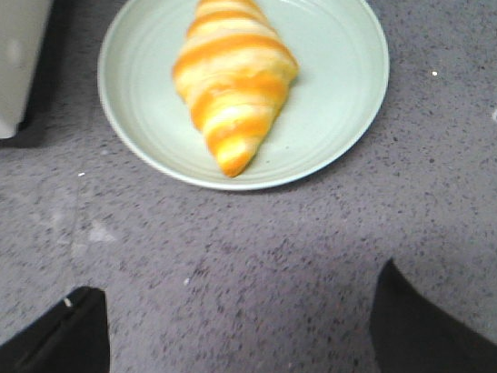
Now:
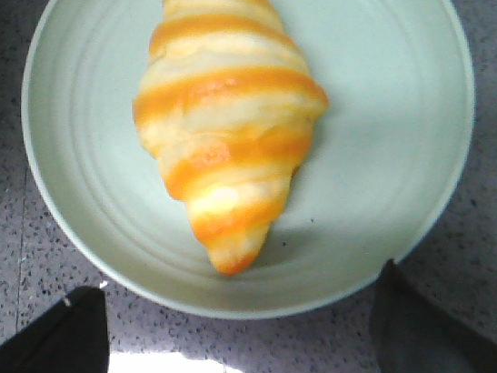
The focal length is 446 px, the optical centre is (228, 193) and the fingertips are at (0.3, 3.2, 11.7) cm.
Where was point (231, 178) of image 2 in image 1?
[235, 102]
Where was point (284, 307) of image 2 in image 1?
[268, 182]
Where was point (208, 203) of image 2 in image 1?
[219, 118]
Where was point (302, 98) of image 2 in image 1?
[280, 55]
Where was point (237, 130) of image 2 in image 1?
[240, 70]
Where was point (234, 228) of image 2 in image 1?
[236, 133]
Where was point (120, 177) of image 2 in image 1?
[158, 119]
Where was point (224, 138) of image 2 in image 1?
[232, 75]
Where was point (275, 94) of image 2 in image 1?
[264, 49]
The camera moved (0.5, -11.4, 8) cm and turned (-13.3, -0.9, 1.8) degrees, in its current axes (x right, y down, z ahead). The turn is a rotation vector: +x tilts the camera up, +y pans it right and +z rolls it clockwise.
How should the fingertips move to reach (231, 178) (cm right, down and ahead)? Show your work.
Match in image 1: (235, 102)
Lens distortion: small
Without the rotation = (235, 102) rotated by (13.3, 0.9, -1.8) degrees = (238, -14)
Shift in y = -14 - 178 = -192 px
Pixels from centre = -14 - 193 = -207 px
Depth = (focal length * move down - pixels from centre * move ahead) / shift = (446 * (-11.4) - (-207) * 8) / (-192) = (-5084.4 - (-1656)) / (-192) = -3428.4 / (-192) = 17.9 cm
Right of the camera = (x - centre x) * depth / focal length = (231 - 228) * 17.9 / 446 = 0.1 cm
Down from the camera = (y - centre y) * depth / focal length = (178 - 193) * 17.9 / 446 = -0.6 cm
From the fingertips = (right, down, depth) - fingertips = (0.1, -0.6, 17.9) - (0.3, 3.2, 11.7) = (-0.2, -3.8, 6.2) cm
Between the fingers? no
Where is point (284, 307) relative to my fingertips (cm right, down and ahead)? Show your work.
Match in image 1: (268, 182)
Lens distortion: small
Without the rotation = (268, 182) rotated by (13.3, 0.9, -1.8) degrees = (275, 74)
Shift in y = 74 - 307 = -233 px
Pixels from centre = 74 - 193 = -119 px
Depth = (focal length * move down - pixels from centre * move ahead) / shift = (446 * (-11.4) - (-119) * 8) / (-233) = (-5084.4 - (-952)) / (-233) = -4132.4 / (-233) = 17.7 cm
Right of the camera = (x - centre x) * depth / focal length = (284 - 228) * 17.7 / 446 = 2.2 cm
Down from the camera = (y - centre y) * depth / focal length = (307 - 193) * 17.7 / 446 = 4.5 cm
From the fingertips = (right, down, depth) - fingertips = (2.2, 4.5, 17.7) - (0.3, 3.2, 11.7) = (1.9, 1.3, 6.0) cm
Between the fingers? no
